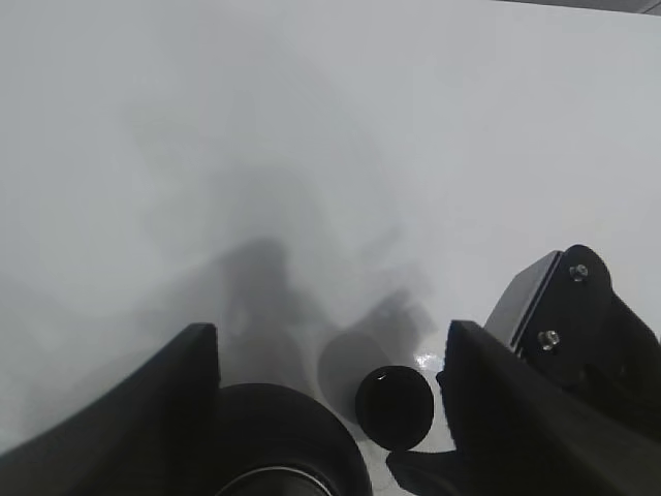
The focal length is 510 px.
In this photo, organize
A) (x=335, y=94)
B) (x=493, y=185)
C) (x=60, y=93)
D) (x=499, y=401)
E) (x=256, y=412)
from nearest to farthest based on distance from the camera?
(x=499, y=401) < (x=256, y=412) < (x=60, y=93) < (x=335, y=94) < (x=493, y=185)

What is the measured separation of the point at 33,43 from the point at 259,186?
16.9 centimetres

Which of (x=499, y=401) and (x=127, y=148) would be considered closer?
(x=499, y=401)

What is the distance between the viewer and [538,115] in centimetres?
46.4

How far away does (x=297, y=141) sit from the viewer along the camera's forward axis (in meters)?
0.380

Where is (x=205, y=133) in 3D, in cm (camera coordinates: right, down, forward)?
(-8.6, -6.4, 35.7)

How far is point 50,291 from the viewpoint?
1.007 feet

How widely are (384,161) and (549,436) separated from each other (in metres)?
0.340

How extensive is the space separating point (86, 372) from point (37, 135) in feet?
0.487

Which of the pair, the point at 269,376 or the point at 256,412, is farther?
the point at 269,376

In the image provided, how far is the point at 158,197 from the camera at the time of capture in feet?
1.109

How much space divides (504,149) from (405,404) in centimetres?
23.5

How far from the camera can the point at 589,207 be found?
1.523ft

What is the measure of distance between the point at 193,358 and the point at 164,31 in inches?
12.55

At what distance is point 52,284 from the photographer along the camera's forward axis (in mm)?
308

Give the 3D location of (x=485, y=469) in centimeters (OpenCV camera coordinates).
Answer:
(3.0, 4.6, 9.7)

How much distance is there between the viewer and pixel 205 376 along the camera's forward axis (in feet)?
0.352

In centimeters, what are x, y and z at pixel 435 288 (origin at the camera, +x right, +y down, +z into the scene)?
(8.3, 4.9, 39.6)

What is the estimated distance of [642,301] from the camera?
1.524 feet

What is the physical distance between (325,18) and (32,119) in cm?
22.4

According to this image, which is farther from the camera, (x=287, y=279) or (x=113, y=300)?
(x=287, y=279)

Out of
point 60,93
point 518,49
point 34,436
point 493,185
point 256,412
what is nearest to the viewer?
point 256,412

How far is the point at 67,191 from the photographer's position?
32.0 cm
